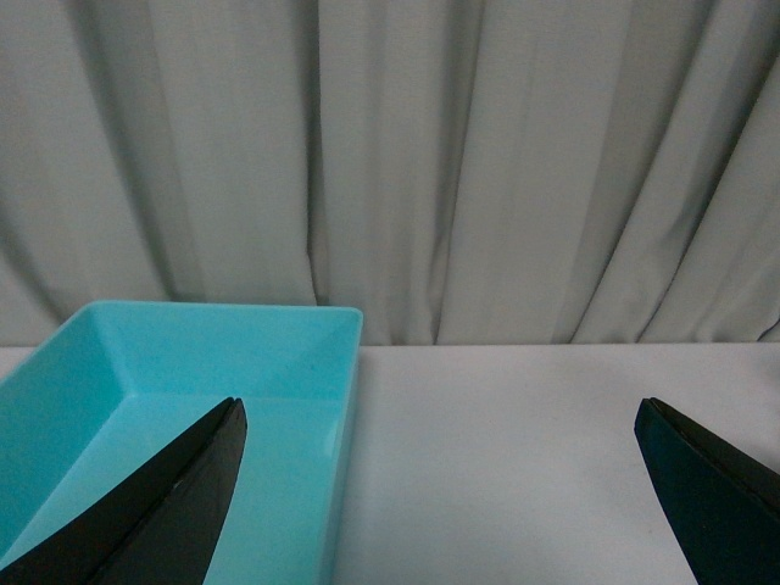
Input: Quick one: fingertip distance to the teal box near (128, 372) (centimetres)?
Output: 44.4
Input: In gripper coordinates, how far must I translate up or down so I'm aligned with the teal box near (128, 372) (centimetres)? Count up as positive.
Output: -22.1
